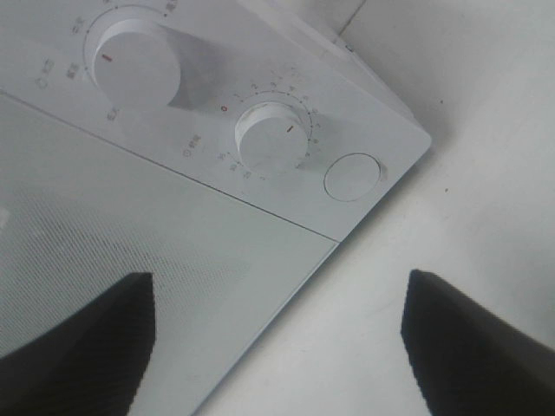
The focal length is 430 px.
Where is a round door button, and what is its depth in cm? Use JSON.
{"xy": [351, 178], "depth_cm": 26.3}
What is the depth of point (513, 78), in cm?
25.6
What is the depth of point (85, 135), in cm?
21.9
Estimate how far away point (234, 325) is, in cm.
32.6
